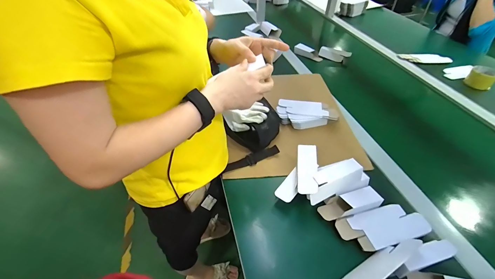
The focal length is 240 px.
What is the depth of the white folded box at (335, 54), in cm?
106.1
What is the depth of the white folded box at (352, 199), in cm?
51.1
